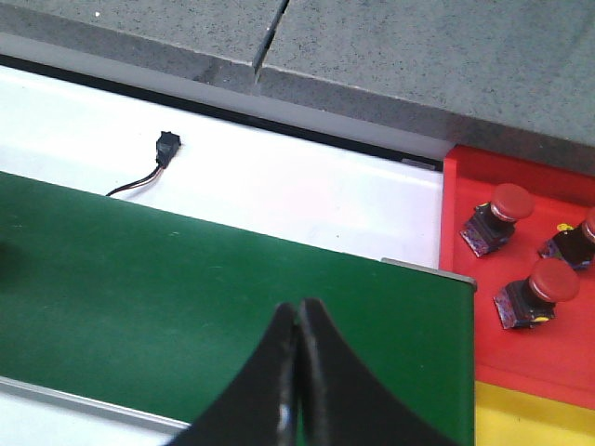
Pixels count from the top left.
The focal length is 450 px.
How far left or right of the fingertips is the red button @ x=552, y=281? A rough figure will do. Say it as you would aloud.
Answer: right twenty centimetres
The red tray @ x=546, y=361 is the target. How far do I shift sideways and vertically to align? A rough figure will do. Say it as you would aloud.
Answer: right twenty-two centimetres, down nineteen centimetres
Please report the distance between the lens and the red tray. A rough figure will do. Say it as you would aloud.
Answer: forty centimetres
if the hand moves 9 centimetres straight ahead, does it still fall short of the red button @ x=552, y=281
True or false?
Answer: true
